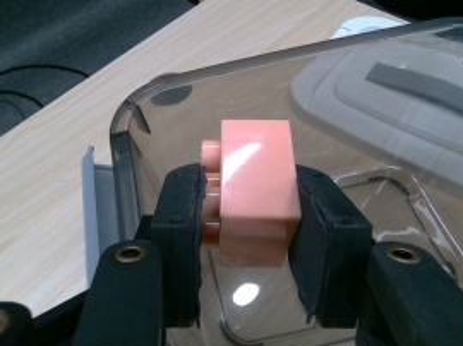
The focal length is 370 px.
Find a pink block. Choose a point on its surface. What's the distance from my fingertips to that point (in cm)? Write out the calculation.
Where the fingertips would meet: at (244, 202), depth ~ 11.4 cm
Pink block: at (254, 223), depth ~ 9.4 cm
Ahead = object depth - fingertip depth = 9.4 - 11.4 = -2.0 cm
Right of the fingertips ~ 0.1 cm
Down from the fingertips ~ 0.4 cm
Total distance = sqrt(ahead**2 + right**2 + down**2) = sqrt((-2.0)**2 + 0.1**2 + 0.4**2) = 2.0 cm
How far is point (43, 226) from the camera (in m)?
0.316
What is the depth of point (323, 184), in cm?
9.4
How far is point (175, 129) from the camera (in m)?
0.230
